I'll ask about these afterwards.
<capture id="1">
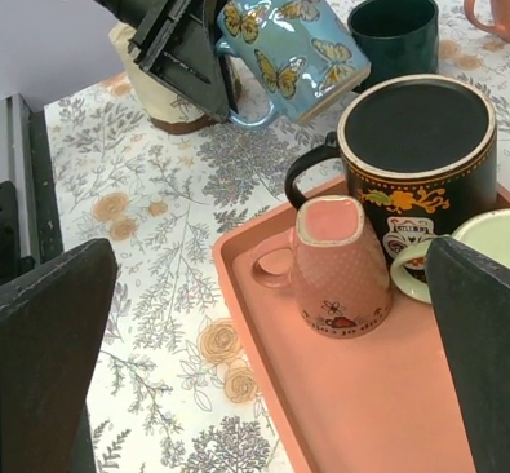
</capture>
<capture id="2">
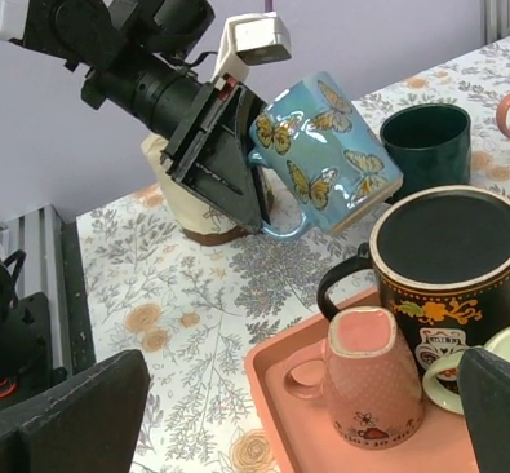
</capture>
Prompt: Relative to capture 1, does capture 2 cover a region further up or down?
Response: Up.

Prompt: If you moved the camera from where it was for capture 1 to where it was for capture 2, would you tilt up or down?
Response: Up.

